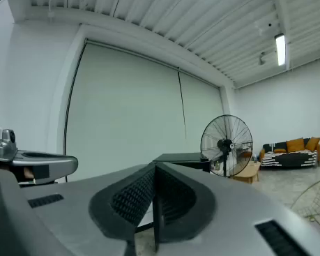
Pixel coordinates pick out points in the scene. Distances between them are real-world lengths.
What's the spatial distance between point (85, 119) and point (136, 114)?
66 centimeters.
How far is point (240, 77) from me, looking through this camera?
285 centimeters.
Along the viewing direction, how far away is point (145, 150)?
146 centimeters.
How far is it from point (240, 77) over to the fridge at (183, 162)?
388 centimeters.
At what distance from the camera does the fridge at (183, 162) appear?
68 centimeters.
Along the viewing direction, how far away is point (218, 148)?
135 centimeters.
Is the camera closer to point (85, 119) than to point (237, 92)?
Yes.
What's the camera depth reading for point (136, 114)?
144 centimeters.
